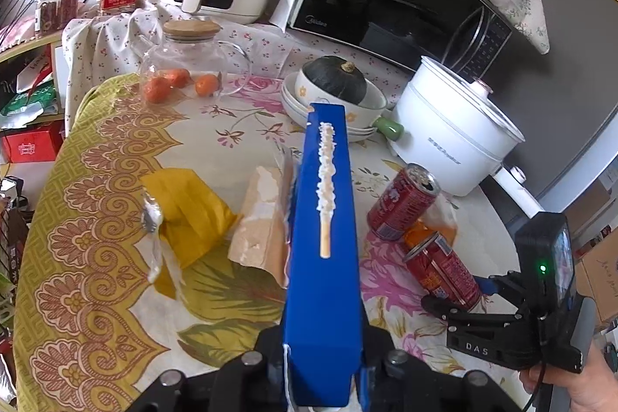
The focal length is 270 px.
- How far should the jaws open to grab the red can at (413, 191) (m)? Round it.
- 0.05 metres
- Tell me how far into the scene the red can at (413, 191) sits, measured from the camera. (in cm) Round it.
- 25 centimetres
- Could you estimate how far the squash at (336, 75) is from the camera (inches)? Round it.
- 13 inches
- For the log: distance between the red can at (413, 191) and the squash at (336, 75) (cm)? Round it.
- 21 centimetres
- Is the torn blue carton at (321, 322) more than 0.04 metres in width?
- no
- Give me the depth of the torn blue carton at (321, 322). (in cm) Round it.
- 8 centimetres
